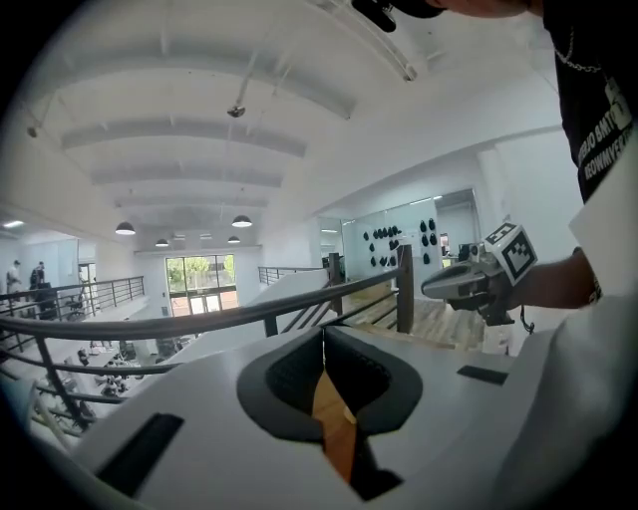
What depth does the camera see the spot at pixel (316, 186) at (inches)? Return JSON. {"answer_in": 117.2}
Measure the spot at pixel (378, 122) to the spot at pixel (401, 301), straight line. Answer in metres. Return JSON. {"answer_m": 2.469}
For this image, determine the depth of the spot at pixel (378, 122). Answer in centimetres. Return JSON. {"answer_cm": 168.3}
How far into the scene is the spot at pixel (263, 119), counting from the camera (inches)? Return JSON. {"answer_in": 83.5}
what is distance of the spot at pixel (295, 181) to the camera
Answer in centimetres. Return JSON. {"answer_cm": 365.2}
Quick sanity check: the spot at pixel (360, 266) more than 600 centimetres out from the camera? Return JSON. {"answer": false}
